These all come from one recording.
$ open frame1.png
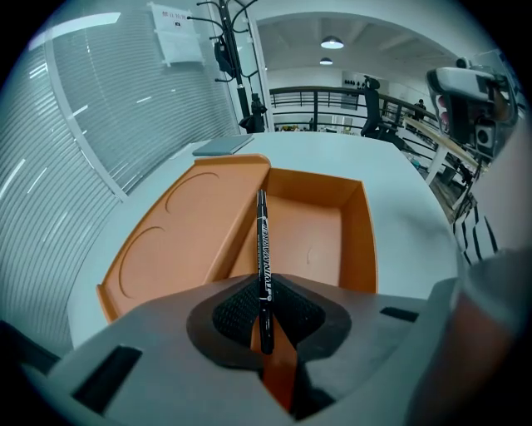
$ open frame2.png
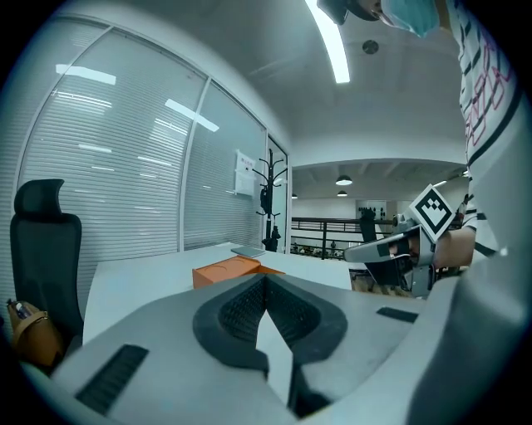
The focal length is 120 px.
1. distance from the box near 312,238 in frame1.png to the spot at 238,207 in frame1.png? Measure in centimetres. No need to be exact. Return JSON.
{"value_cm": 10}
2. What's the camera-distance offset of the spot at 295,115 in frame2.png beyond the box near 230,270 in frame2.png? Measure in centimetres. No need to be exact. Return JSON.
{"value_cm": 220}
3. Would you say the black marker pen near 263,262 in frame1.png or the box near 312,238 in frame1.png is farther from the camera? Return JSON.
{"value": "box"}
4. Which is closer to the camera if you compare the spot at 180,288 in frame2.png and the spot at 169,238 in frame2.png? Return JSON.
{"value": "spot at 180,288 in frame2.png"}
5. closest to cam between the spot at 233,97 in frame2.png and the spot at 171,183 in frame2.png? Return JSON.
{"value": "spot at 171,183 in frame2.png"}
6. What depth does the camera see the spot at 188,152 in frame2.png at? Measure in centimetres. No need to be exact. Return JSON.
{"value_cm": 81}
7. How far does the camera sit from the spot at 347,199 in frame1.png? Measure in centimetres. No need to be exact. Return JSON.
{"value_cm": 16}
